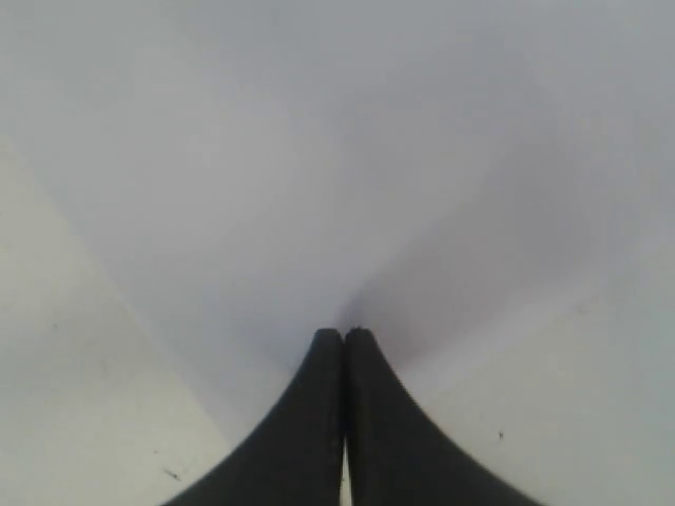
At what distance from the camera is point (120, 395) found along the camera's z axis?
0.119 metres

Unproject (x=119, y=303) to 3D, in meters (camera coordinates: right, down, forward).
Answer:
(-0.048, 0.016, 0.117)

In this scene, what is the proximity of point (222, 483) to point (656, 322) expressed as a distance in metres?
0.134

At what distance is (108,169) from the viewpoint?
0.113 metres

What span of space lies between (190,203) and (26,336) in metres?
0.045

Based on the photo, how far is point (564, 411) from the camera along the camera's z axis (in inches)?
5.69

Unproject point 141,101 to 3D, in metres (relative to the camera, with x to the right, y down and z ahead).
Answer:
(-0.042, -0.028, 0.113)

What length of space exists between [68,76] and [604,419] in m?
0.161

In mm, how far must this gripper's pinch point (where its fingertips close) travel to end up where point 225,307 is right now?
31

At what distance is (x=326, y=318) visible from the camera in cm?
12.7

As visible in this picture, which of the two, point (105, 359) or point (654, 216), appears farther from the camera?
point (654, 216)

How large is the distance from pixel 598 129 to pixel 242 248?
97 millimetres

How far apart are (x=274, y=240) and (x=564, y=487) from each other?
108 mm

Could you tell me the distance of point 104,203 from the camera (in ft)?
0.373

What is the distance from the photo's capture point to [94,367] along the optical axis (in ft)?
0.384

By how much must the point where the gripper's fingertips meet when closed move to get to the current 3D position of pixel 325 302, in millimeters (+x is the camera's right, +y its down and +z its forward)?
(-4, -14, 7)

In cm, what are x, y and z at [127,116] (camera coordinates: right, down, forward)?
(-4.5, -2.4, 11.3)

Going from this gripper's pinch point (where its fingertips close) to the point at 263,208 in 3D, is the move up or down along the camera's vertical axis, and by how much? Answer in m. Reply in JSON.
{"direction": "up", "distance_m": 0.037}

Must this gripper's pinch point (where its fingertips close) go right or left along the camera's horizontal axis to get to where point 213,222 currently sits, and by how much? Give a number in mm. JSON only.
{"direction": "left", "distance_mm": 30}

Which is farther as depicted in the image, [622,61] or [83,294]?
[622,61]

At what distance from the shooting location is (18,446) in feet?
0.379

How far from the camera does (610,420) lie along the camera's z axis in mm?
148

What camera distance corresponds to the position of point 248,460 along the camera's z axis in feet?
0.225

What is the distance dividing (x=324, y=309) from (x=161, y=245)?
0.041m
